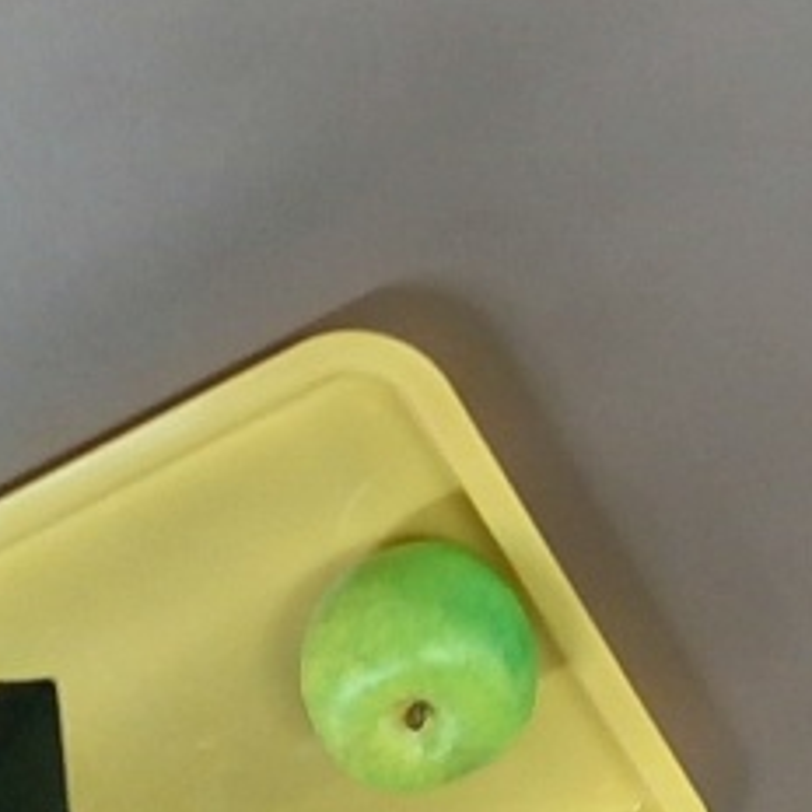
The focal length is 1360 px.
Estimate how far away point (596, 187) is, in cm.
47.3
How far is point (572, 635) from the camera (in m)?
0.489
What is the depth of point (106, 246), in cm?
48.2
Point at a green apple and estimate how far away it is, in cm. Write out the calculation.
Pixel: (418, 666)
Endpoints: (306, 709), (527, 620)
Size in pixels = √((527 − 306)² + (709 − 620)²) = 238 px
Physical size ≈ 8.0 cm
Distance = focal length × physical size / size in pixels = 1360 × 8.0 / 238 = 45.7 cm
